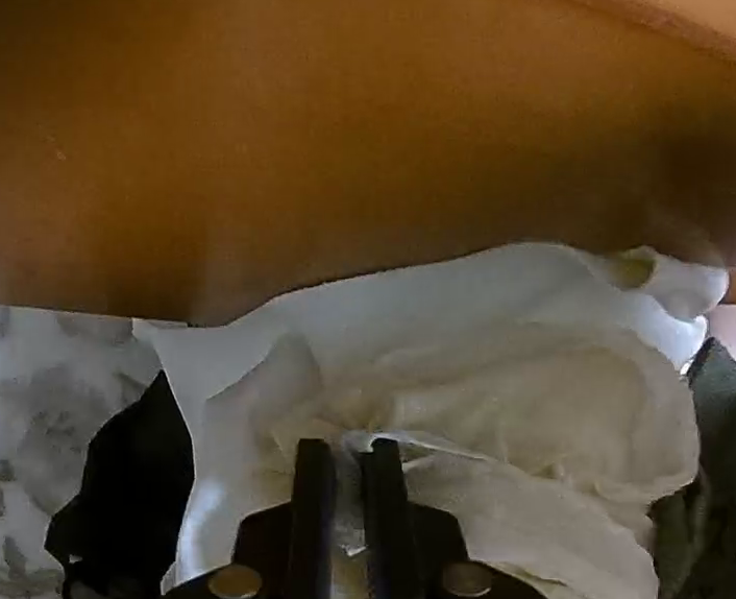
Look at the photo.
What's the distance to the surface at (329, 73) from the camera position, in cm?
About 7.8 cm.
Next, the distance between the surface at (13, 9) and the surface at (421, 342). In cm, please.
About 10.2 cm.
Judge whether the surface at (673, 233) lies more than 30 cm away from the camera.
No.
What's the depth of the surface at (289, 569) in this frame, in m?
About 0.086 m.
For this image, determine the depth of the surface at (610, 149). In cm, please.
About 9.5 cm.
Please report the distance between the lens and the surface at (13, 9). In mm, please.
About 62 mm.
